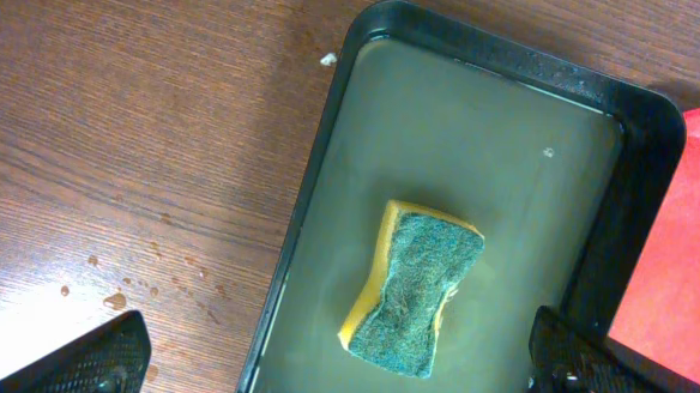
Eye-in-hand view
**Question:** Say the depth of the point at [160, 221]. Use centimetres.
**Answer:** 23.6 centimeters

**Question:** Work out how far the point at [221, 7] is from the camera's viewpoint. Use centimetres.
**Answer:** 22.6 centimeters

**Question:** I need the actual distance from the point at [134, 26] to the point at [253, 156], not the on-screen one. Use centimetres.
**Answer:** 10.3 centimeters

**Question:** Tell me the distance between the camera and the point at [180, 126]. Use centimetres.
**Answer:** 23.2 centimeters

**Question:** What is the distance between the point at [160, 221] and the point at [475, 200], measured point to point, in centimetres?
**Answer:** 19.5 centimeters

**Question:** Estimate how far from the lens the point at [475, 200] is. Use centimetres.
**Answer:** 24.3 centimeters

